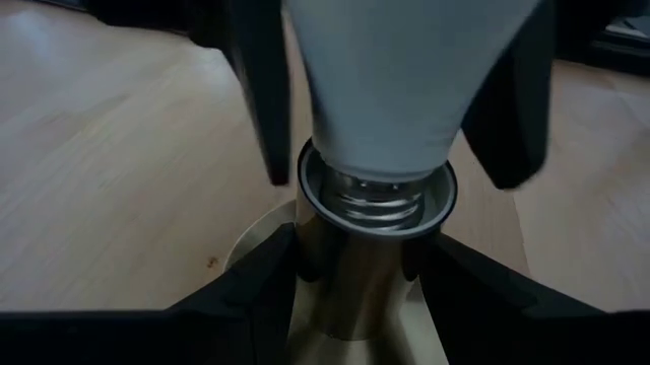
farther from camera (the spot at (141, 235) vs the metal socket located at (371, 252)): The spot at (141, 235)
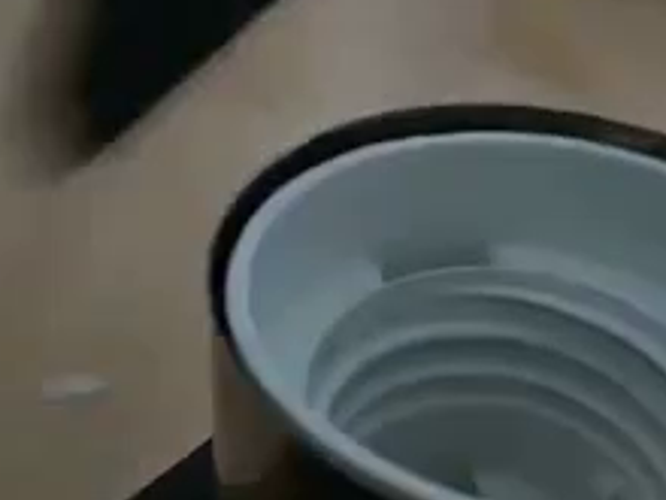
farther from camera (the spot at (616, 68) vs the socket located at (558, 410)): The spot at (616, 68)
